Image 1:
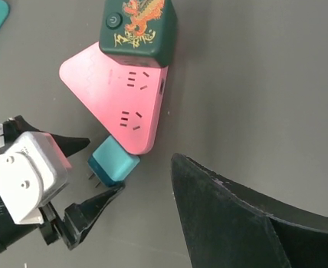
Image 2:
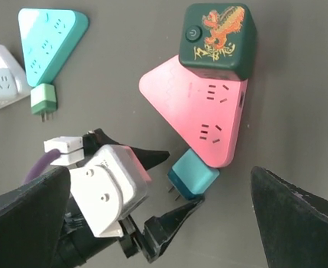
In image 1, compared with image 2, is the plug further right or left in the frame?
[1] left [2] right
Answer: [1] left
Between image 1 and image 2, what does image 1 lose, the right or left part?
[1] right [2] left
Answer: [2] left
